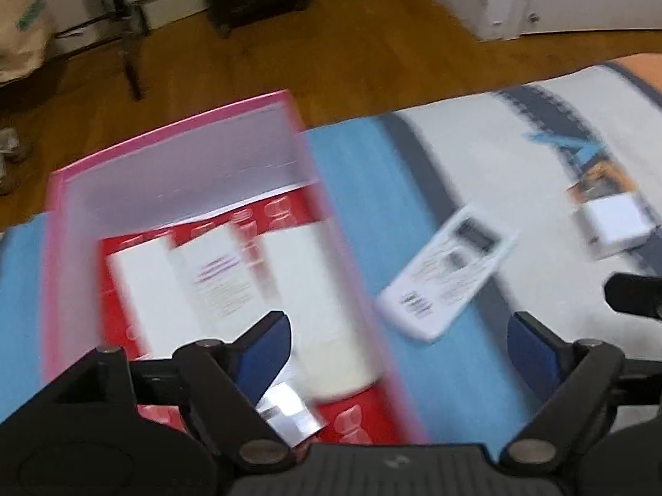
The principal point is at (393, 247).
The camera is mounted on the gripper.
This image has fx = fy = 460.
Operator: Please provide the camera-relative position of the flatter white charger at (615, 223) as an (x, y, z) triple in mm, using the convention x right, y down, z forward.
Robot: [195, 7, 372]
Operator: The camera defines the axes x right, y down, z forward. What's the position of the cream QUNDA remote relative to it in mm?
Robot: [33, 52, 346]
